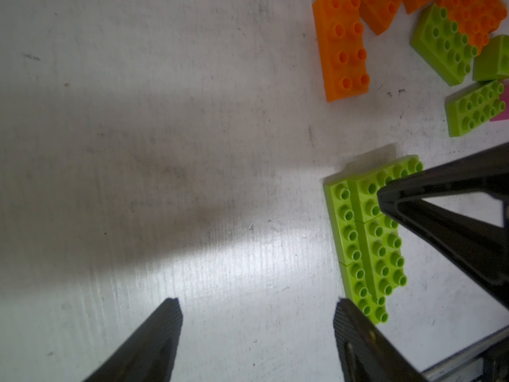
the small green square brick at <499, 62> lateral offset = right: 22 centimeters
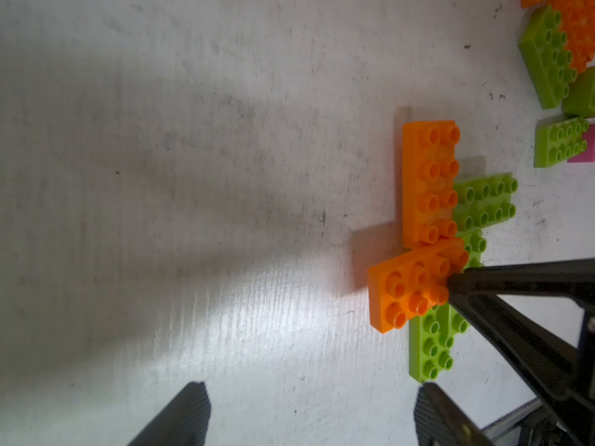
the small green brick at <560, 142> lateral offset = right: 21 centimeters
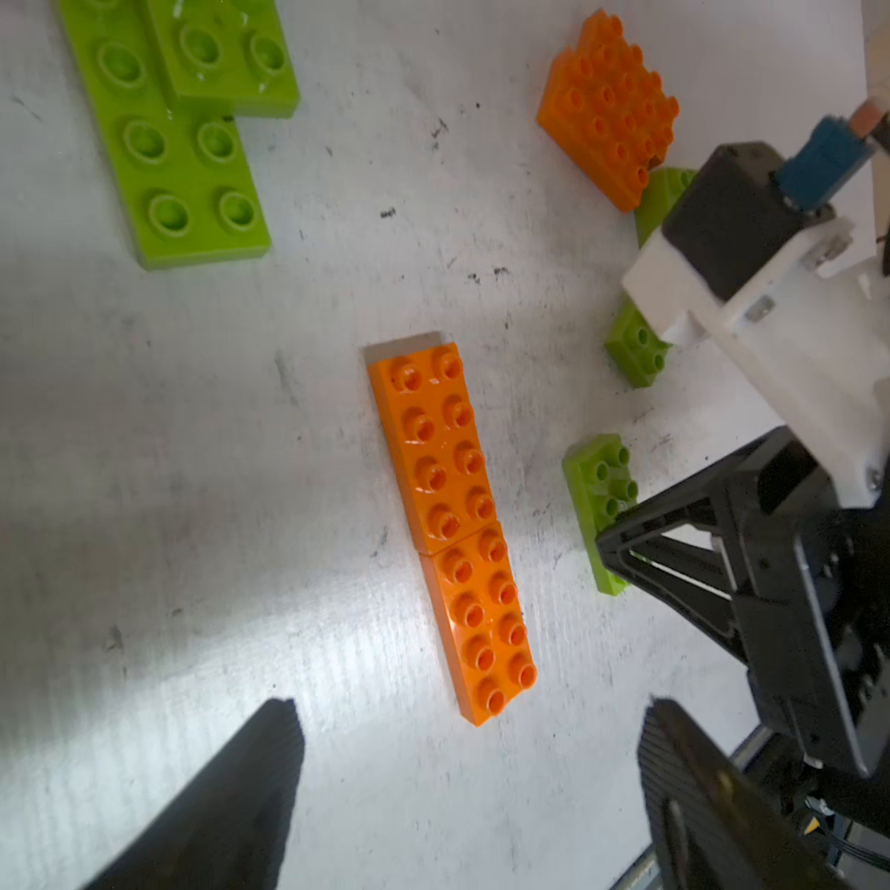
the small green square at <219, 41> lateral offset = left: 6 centimeters
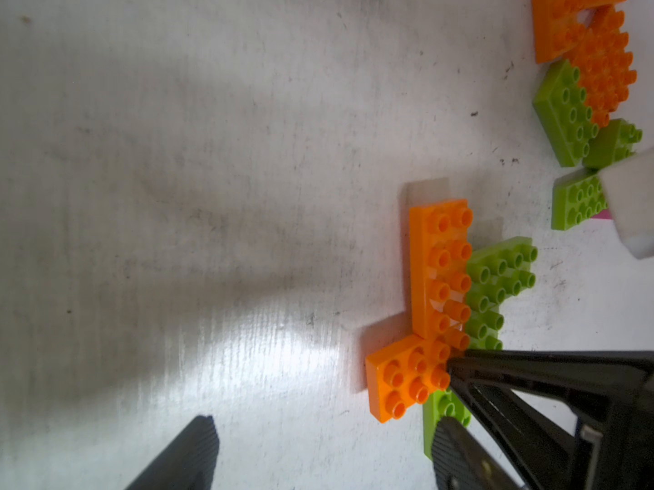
the small green brick at <579, 199> lateral offset = right: 19 centimeters
